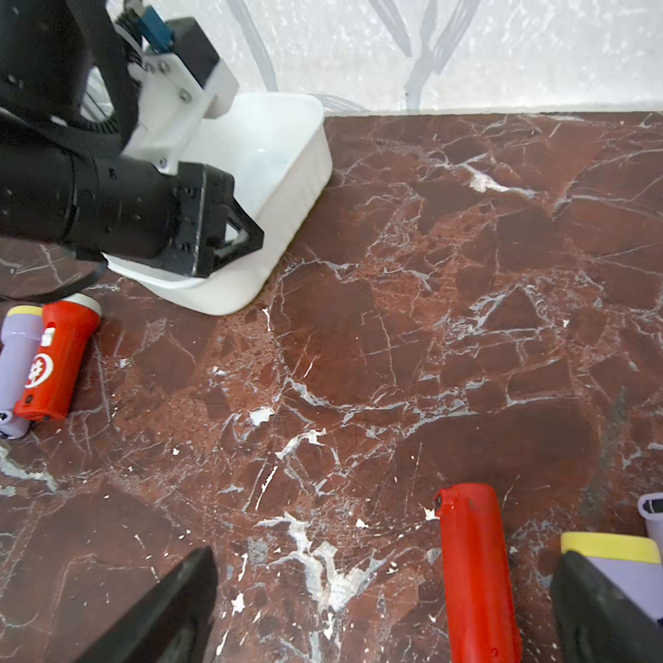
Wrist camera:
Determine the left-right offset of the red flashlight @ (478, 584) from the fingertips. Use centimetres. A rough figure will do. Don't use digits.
five centimetres right
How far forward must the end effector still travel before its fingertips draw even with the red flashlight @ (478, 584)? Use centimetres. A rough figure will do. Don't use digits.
seven centimetres
